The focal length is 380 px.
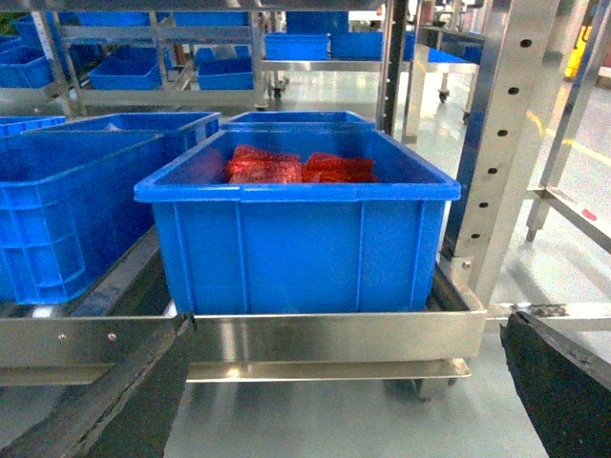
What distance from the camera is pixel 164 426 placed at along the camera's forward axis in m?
0.08

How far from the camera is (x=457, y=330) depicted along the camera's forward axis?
456 millimetres

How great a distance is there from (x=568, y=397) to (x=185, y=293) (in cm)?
42.9

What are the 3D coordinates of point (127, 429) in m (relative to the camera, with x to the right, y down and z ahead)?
(-0.033, 0.035, 0.068)

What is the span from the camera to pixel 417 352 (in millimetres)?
467

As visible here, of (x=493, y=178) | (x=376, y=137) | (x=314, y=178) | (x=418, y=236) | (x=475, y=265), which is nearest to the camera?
(x=418, y=236)

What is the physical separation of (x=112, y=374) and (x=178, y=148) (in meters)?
0.86

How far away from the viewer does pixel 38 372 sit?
469 mm

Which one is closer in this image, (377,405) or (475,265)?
(475,265)

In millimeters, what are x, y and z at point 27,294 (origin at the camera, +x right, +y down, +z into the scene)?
(-364, 73, 486)

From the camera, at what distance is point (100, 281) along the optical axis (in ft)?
1.72

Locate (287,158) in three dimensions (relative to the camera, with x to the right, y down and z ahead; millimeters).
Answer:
(-51, -163, 798)

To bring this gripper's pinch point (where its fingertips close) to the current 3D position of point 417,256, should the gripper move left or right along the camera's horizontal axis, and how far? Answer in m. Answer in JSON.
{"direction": "right", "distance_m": 0.111}

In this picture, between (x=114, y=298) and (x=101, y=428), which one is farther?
(x=114, y=298)

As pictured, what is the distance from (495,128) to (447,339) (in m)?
0.27

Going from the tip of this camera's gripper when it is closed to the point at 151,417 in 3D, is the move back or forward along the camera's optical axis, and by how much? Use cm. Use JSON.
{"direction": "back", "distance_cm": 2.4}

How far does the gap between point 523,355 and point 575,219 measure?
1.17 metres

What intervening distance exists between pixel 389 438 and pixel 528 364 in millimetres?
684

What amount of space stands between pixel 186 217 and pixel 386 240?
220 mm

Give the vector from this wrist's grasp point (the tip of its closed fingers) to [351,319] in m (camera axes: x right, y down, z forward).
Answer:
(0.036, 0.072, 0.338)

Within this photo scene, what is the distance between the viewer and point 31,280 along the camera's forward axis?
47.8cm

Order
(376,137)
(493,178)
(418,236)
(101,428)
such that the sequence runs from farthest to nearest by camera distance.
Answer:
(376,137) → (493,178) → (418,236) → (101,428)

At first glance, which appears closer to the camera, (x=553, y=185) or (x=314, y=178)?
(x=314, y=178)

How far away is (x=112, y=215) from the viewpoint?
0.59 m

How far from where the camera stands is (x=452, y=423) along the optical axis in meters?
0.70

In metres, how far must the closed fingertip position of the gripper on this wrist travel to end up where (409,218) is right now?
0.34

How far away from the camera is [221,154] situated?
2.461ft
